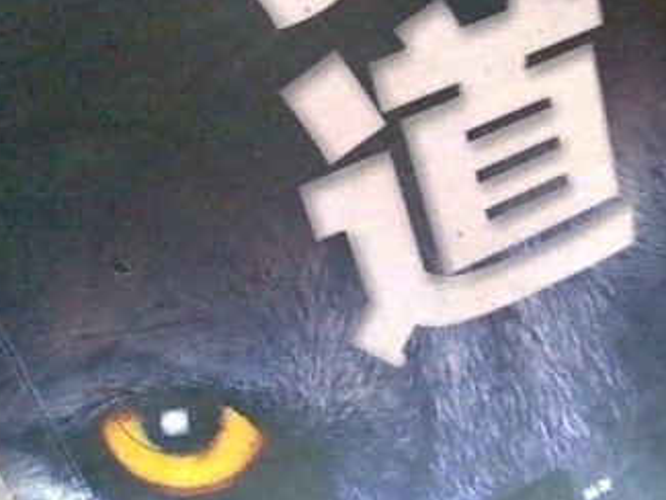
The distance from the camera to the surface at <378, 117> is 0.103 metres.
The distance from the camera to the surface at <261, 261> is 0.103 metres.
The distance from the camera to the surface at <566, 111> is 0.112 metres.
